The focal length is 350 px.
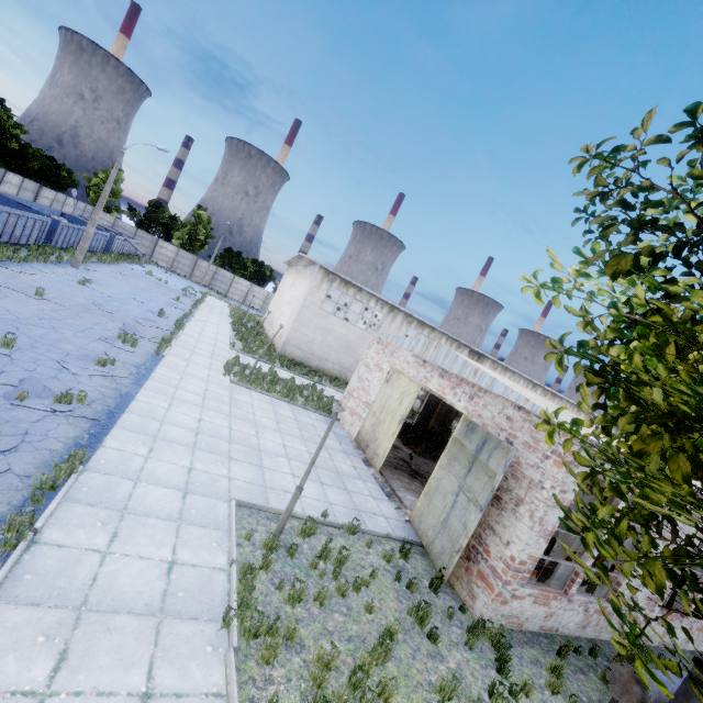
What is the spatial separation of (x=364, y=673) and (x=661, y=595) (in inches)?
198

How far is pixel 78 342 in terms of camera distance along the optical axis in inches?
504

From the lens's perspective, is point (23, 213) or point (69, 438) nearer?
point (69, 438)

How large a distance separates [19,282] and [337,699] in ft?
66.0

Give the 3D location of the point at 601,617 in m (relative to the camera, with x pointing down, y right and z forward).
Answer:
(7.45, 6.99, 9.84)

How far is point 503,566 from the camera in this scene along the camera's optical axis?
8.26 meters

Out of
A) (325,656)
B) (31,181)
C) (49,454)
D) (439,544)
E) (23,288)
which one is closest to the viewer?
(325,656)

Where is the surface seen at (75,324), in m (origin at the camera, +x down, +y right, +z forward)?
(-1.09, -11.22, 14.28)

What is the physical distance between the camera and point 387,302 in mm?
29828

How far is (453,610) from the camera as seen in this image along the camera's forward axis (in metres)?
8.24

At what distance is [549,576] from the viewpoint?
12.3 m

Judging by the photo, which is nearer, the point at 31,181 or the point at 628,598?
the point at 628,598

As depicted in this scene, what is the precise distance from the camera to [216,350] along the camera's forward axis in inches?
822

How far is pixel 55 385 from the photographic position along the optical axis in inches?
372

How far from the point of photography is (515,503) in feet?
28.2

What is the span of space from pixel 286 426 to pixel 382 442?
13.2 ft

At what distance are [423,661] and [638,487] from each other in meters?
6.50

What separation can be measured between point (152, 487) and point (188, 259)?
53.4m

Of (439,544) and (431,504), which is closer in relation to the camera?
(439,544)

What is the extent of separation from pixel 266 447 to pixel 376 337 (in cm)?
918

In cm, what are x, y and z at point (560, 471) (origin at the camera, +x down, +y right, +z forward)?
(273, 475, 798)

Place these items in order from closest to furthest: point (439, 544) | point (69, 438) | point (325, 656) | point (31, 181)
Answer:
point (325, 656), point (69, 438), point (439, 544), point (31, 181)

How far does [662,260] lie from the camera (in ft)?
13.5
